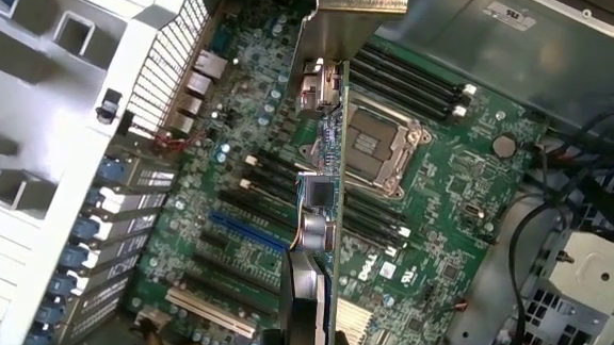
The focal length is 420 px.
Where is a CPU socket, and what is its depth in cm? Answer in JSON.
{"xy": [383, 137], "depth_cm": 37.4}
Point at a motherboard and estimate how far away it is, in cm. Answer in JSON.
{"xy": [437, 148], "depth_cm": 37.6}
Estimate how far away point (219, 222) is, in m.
0.381
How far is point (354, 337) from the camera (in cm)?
38.4
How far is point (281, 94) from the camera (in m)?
0.374
